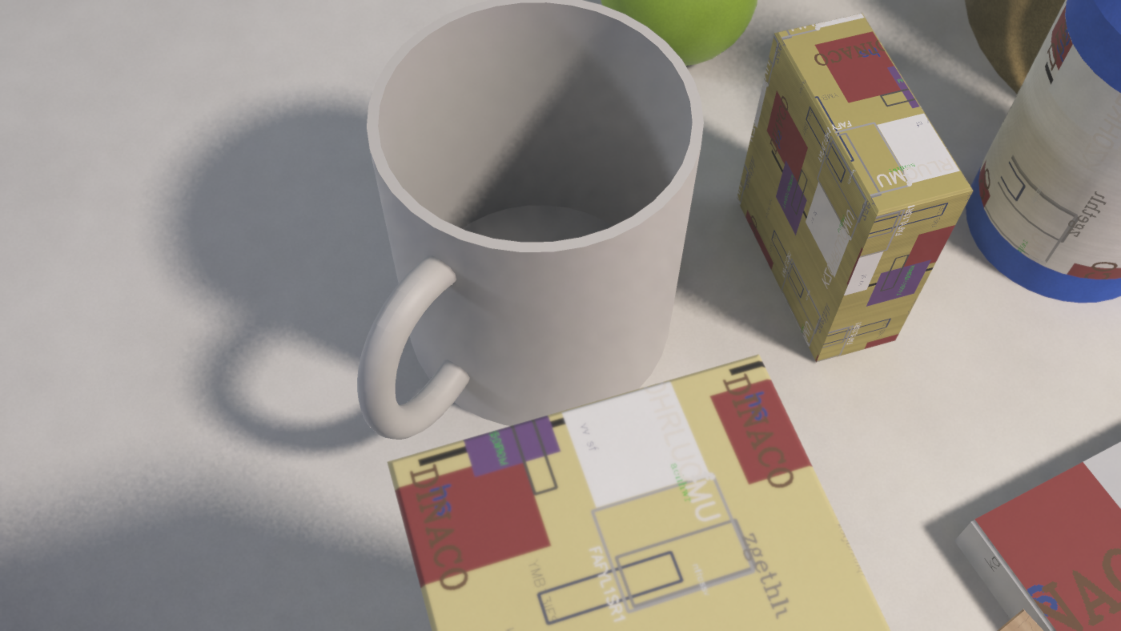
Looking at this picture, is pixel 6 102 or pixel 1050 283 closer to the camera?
pixel 1050 283

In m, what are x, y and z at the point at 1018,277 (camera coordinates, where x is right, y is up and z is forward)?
(0.158, 0.013, 0.391)

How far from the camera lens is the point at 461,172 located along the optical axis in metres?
0.375

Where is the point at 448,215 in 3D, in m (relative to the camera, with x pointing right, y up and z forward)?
(-0.038, 0.034, 0.388)

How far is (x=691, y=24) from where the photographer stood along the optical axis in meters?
0.408

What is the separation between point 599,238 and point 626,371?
0.080 m

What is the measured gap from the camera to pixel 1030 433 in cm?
36.4

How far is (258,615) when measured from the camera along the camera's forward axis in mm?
332

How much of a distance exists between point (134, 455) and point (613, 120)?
0.185 meters

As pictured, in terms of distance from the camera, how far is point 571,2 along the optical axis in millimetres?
323

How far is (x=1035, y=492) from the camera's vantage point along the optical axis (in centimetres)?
33.5

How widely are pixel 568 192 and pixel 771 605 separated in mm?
250

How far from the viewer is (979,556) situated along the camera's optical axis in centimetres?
33.5

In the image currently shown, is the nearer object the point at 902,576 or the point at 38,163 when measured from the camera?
the point at 902,576

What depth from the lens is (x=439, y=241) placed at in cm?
28.6

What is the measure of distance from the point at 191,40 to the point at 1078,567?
37.0cm
